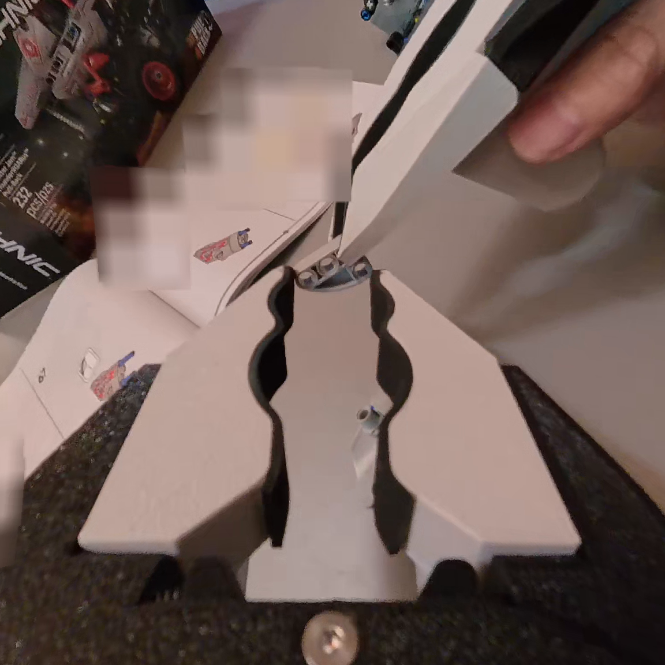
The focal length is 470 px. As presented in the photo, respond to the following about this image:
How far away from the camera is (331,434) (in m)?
0.198

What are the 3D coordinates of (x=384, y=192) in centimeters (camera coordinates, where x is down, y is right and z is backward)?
(-3.8, 1.4, -12.4)

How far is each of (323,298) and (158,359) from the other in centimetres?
9.0

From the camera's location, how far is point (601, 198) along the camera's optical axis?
200 mm

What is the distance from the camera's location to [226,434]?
0.080m

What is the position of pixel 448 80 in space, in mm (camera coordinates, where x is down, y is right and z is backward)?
(-58, 27, -106)

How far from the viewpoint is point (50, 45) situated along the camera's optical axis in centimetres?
29.6

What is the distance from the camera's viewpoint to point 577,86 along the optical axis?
10.7 centimetres

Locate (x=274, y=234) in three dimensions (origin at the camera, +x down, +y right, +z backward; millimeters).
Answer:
(-55, -33, -259)

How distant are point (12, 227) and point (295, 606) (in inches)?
12.96

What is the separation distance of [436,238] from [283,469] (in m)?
0.173

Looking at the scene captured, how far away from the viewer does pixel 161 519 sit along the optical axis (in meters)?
0.067

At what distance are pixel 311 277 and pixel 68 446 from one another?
87 millimetres

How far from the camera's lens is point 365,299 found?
8.83 inches

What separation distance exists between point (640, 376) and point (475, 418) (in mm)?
114

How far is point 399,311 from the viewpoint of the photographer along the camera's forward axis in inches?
4.44

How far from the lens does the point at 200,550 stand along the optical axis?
0.213 ft
